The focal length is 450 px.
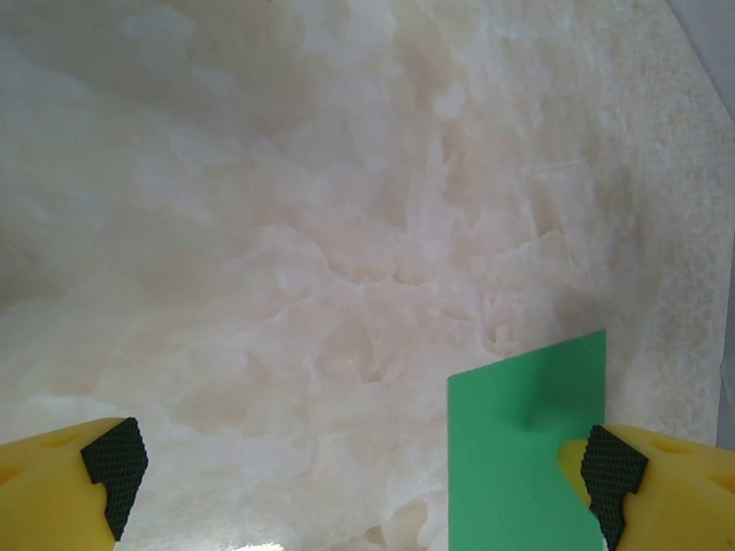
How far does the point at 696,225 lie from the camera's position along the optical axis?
492 mm

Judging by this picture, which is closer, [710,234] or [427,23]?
[427,23]

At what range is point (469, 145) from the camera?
0.229m

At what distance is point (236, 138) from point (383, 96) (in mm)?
72

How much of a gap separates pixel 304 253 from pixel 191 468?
82 millimetres

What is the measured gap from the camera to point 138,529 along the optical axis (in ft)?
0.440

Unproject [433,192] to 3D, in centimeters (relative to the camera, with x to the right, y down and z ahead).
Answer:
(3.5, -4.1, 21.3)

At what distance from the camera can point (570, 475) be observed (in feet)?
0.817

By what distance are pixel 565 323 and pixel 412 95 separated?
0.620 feet

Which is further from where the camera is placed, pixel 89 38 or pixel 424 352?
pixel 424 352

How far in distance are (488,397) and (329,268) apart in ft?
0.426

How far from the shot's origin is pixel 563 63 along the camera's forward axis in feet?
0.949

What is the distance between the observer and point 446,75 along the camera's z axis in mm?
217

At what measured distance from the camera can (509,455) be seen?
0.866ft

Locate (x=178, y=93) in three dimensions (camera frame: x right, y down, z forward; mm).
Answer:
(-56, -57, 137)

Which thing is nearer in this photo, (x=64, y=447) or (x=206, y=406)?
(x=64, y=447)

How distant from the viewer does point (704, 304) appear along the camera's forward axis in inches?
20.58

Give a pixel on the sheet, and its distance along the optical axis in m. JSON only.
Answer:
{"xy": [517, 449], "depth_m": 0.269}
